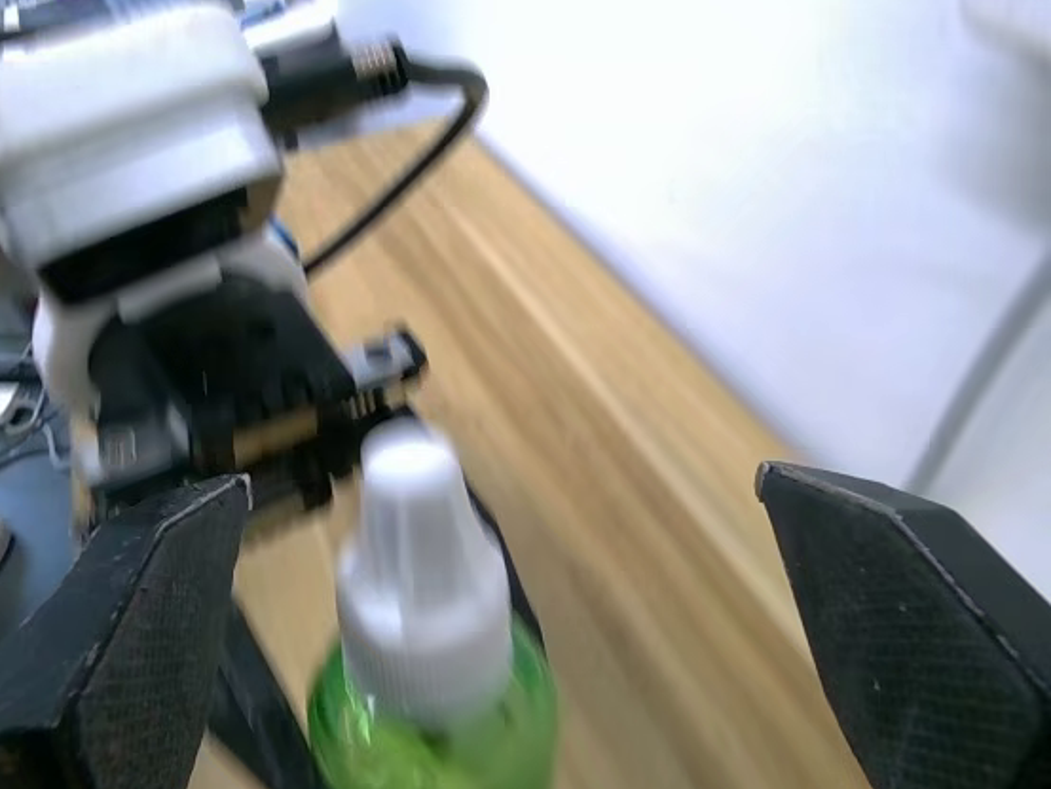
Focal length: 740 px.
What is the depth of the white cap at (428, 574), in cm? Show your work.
True size ≈ 2.4 cm
Edge pixels: (338, 574), (505, 574)
Apparent size = 505 - 338 = 167 px
Depth = focal length * true size / apparent size = 740 * 2.4 / 167 = 10.6 cm
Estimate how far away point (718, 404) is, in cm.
32.9
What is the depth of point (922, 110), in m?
0.21
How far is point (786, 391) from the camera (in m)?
0.31
